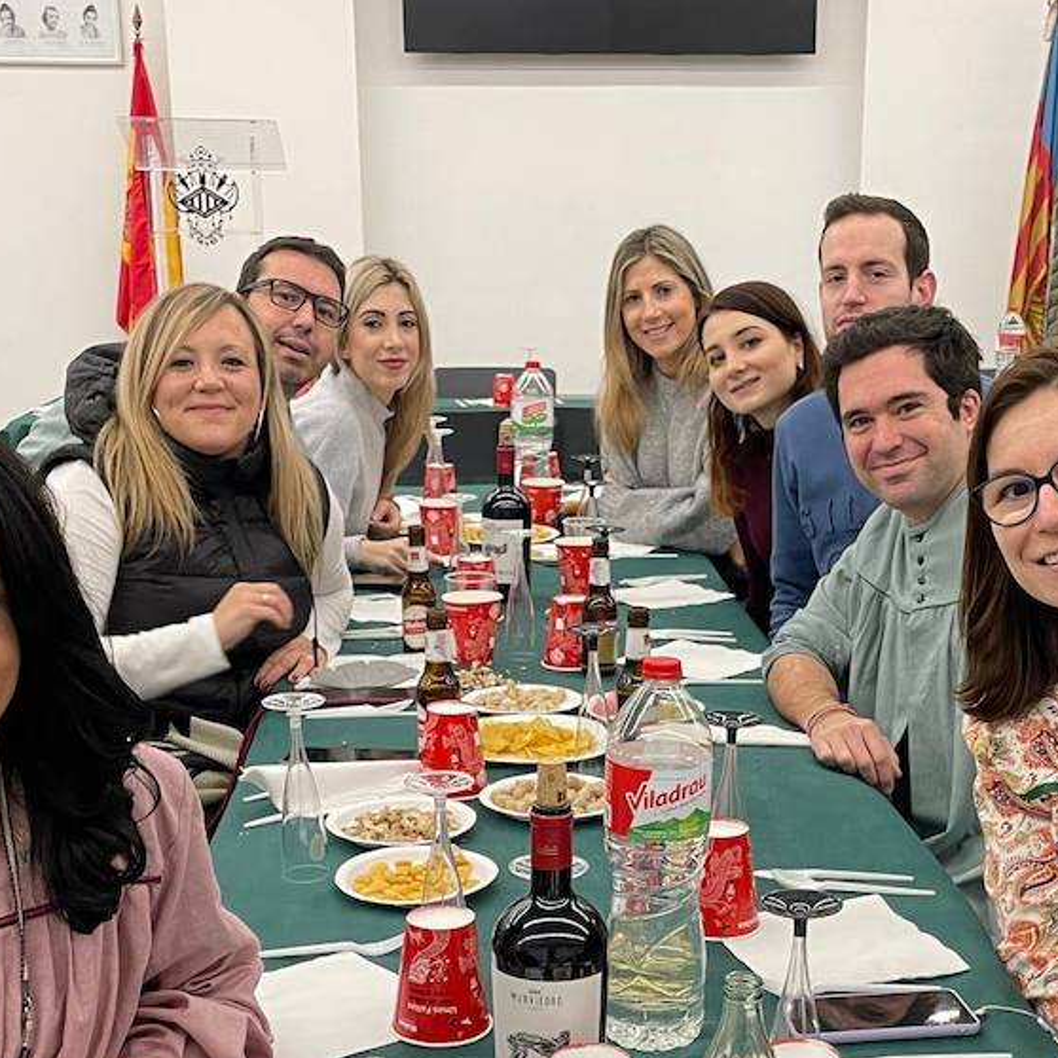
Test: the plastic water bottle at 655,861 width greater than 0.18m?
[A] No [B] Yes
A
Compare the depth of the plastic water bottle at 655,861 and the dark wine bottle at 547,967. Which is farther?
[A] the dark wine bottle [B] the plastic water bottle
B
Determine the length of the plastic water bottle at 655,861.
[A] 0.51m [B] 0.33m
B
